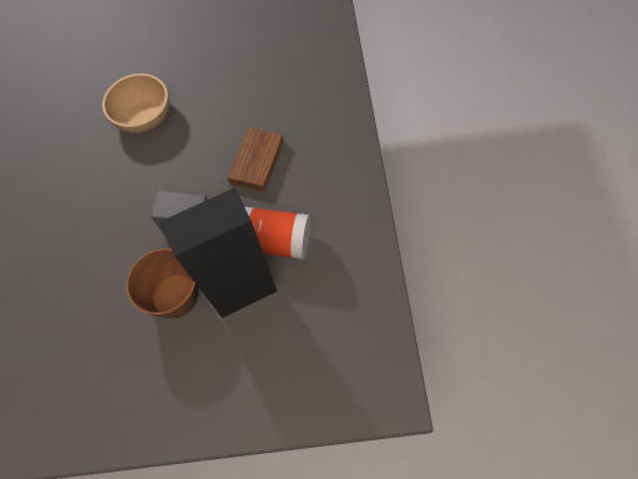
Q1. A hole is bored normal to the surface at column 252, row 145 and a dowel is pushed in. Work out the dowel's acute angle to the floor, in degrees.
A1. 90 deg.

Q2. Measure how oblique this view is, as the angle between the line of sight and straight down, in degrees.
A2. 24 deg.

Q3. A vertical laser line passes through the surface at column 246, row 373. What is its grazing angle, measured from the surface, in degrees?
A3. 90 deg.

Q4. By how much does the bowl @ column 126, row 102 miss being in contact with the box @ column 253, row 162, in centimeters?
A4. 12.7 centimetres.

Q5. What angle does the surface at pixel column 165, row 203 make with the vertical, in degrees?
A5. 90 deg.

